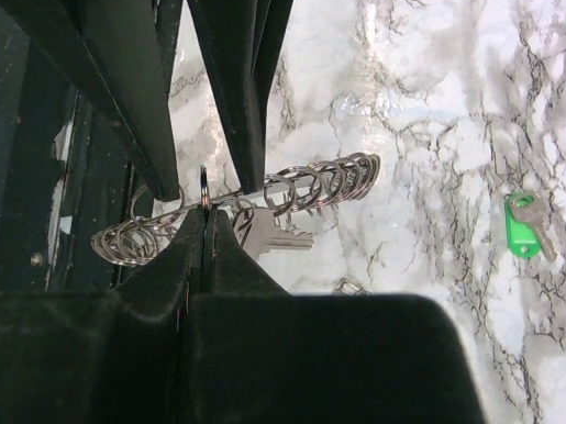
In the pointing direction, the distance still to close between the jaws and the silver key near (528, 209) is 10.1 cm.
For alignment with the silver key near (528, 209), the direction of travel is right.
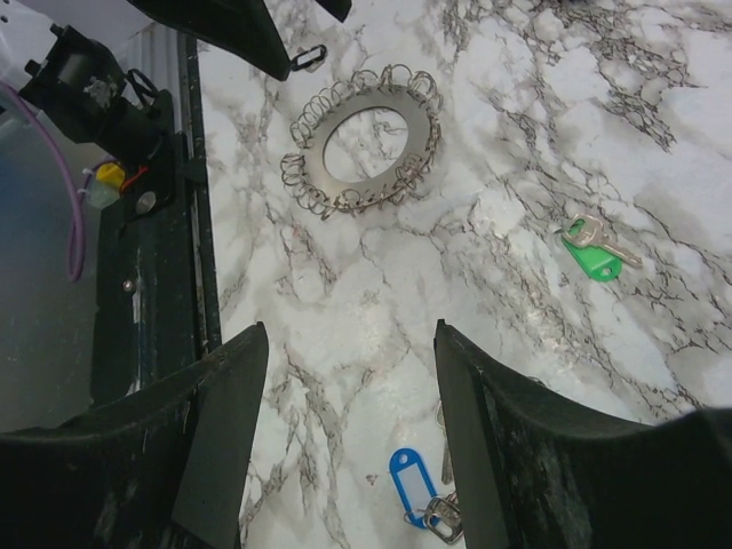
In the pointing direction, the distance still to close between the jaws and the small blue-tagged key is 1.0 cm.
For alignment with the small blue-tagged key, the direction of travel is right.
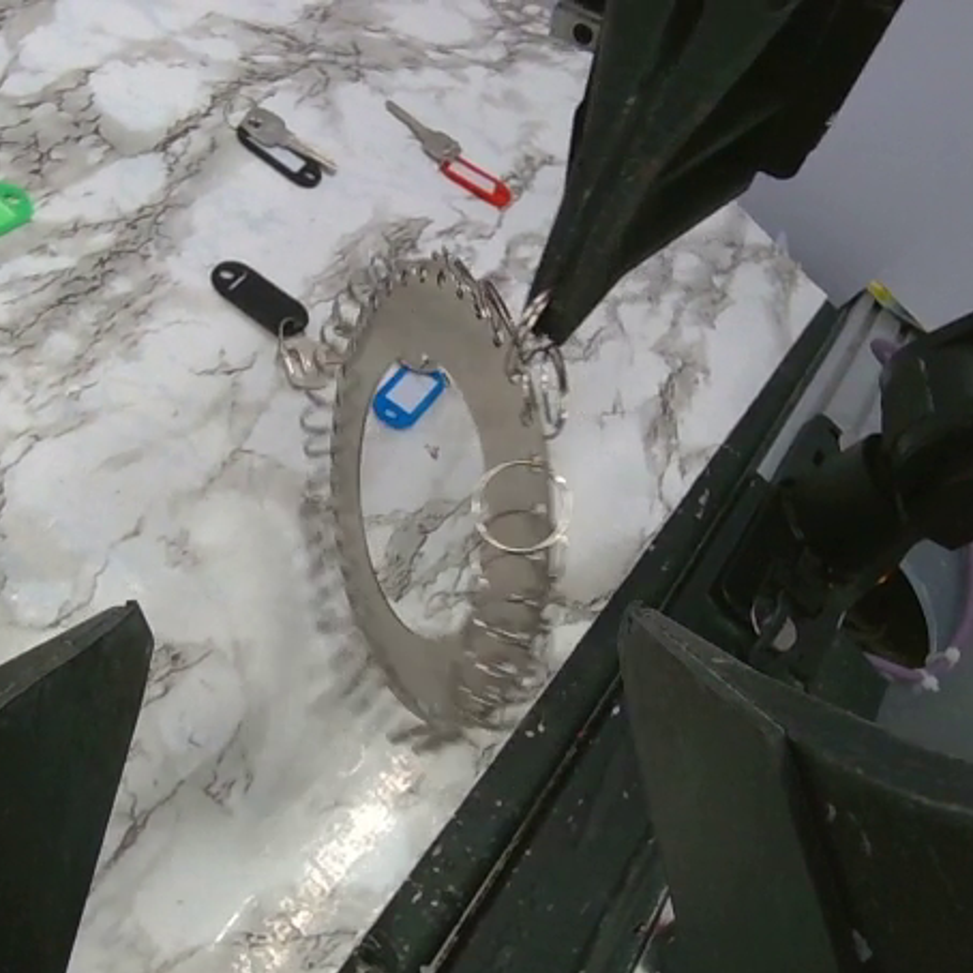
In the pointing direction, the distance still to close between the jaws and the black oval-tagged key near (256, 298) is 23.7 cm.
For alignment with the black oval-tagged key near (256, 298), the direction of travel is left.
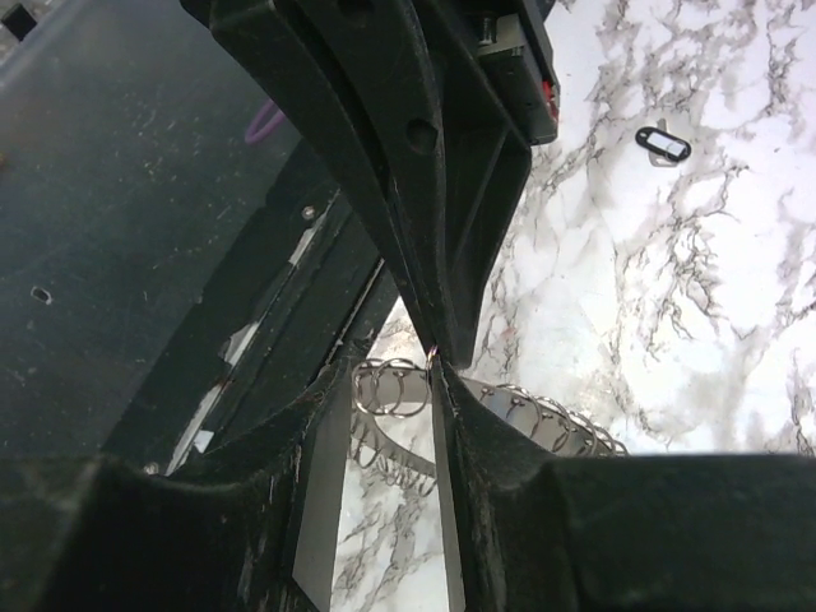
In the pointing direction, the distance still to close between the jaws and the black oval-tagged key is 31.5 cm.
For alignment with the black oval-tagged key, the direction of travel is right.
